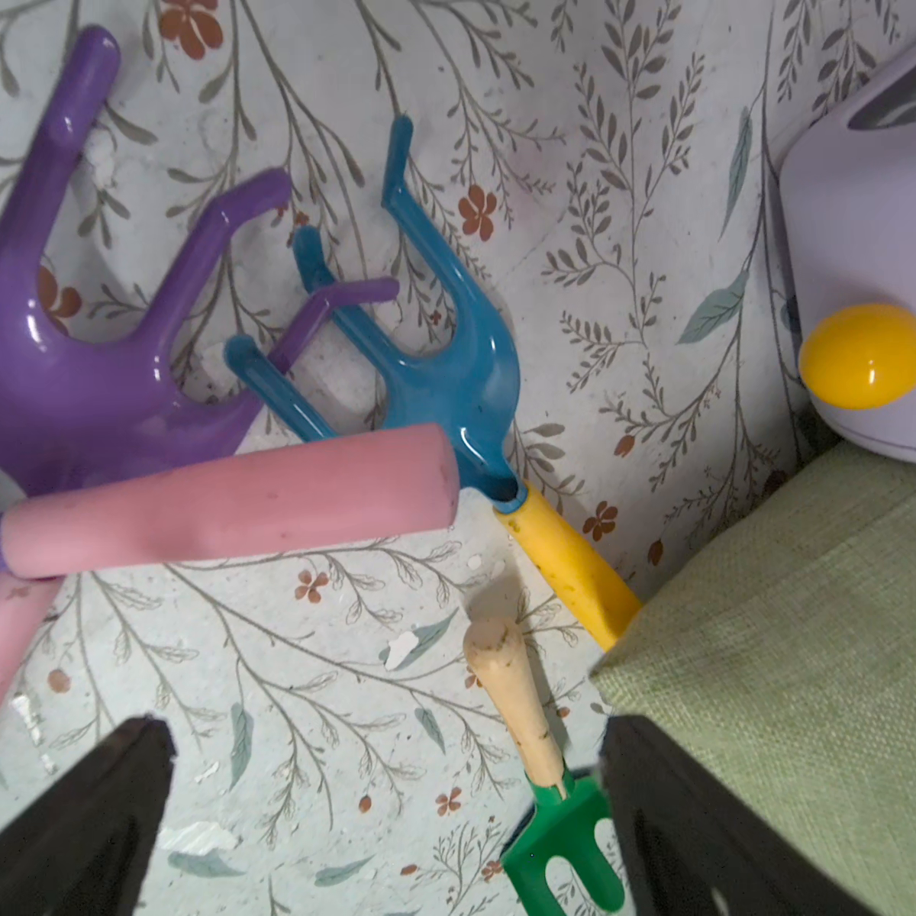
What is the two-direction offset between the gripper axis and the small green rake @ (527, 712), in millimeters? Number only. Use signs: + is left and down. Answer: (-48, 79)
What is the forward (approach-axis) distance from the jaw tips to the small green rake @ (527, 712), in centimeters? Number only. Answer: 6.7
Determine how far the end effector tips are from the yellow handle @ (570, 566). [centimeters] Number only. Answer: 10.9
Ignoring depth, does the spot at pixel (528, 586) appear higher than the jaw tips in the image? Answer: yes
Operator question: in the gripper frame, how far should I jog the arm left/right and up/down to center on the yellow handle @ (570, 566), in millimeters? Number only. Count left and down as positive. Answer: (-62, 29)
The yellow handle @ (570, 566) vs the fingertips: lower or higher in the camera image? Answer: higher
